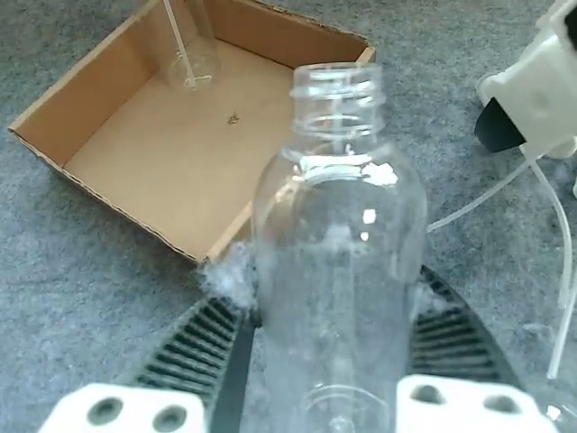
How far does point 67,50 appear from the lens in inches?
12.45

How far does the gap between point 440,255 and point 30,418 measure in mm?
218

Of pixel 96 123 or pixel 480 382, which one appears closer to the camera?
pixel 480 382

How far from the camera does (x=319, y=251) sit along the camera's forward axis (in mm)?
102

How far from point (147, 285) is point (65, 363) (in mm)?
54

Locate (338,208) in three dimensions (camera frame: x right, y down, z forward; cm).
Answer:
(1.2, -0.2, 9.9)

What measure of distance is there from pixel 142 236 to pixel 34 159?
10.3 centimetres

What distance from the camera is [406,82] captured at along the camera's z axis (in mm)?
268

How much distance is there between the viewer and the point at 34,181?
261 millimetres

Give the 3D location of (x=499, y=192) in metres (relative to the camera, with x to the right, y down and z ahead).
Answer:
(0.117, -0.013, 0.226)

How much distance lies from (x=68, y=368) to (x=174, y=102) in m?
0.173

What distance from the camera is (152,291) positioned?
0.219 meters

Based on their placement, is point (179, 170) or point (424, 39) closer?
point (179, 170)

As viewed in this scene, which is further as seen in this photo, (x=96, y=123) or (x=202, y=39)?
(x=202, y=39)

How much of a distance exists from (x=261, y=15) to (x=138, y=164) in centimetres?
12.3

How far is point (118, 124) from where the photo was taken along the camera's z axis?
0.272 metres

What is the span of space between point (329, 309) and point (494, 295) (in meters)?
0.132

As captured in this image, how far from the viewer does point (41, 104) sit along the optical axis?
0.761 feet

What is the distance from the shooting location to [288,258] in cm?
10.6

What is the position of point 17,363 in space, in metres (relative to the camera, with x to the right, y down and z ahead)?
(-0.138, 0.076, 0.208)

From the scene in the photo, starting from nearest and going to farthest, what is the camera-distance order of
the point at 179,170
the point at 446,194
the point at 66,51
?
the point at 446,194, the point at 179,170, the point at 66,51

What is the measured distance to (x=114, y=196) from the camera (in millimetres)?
247

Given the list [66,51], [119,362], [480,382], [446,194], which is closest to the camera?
[480,382]
